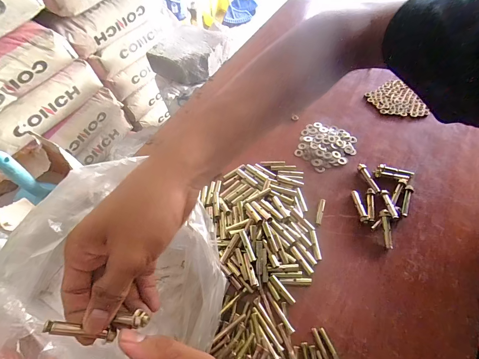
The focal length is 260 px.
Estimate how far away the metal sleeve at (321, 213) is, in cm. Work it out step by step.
Edge pixels: (323, 199), (317, 225)
Real span ≈ 3.6 cm
Span in the image = √((323 - 317)² + (225 - 199)²) = 27 px
Distance = focal length · real span / span in the image = 260 · 3.6 / 27 = 34.7 cm
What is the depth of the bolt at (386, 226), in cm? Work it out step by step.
Edge pixels: (383, 209), (390, 249)
Real span ≈ 5.1 cm
Span in the image = √((390 - 383)² + (249 - 209)²) = 41 px
Distance = focal length · real span / span in the image = 260 · 5.1 / 41 = 32.3 cm
